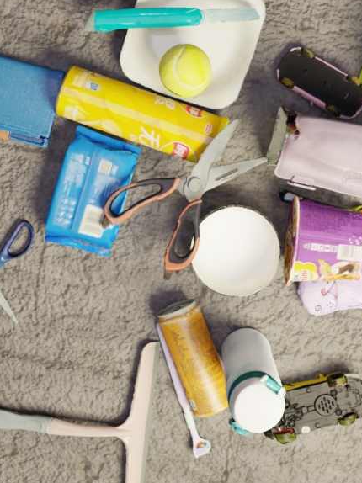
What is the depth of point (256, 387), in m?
0.89
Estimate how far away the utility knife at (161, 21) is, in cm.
97.2
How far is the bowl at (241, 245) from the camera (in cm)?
99.9
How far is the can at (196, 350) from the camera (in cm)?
101.4
